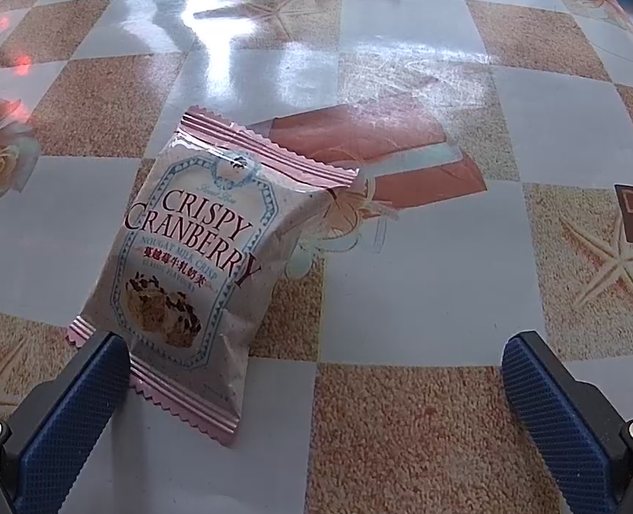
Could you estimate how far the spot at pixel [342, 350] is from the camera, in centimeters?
11.8 centimeters
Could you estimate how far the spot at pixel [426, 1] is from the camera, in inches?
7.8 inches
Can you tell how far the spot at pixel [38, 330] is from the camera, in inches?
4.7 inches
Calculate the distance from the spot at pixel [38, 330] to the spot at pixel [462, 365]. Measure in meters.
0.124 meters
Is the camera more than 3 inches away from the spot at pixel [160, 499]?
Yes
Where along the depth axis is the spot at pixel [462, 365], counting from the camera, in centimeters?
11.5 centimeters
